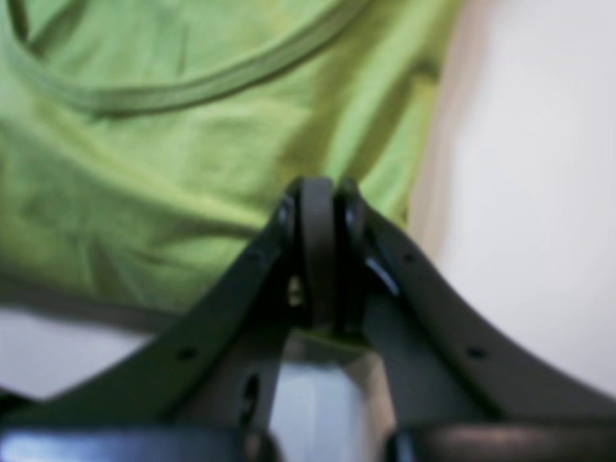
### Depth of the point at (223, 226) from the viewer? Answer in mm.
Depth: 130 millimeters.

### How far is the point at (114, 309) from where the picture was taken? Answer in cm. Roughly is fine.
It's about 14 centimeters away.

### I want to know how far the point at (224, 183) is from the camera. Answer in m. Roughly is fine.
0.13 meters, roughly.

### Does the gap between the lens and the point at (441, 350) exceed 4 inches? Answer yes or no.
No

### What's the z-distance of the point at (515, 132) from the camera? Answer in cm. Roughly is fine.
Depth: 12 centimeters.

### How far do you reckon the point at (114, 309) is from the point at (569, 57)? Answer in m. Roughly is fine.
The distance is about 0.19 meters.

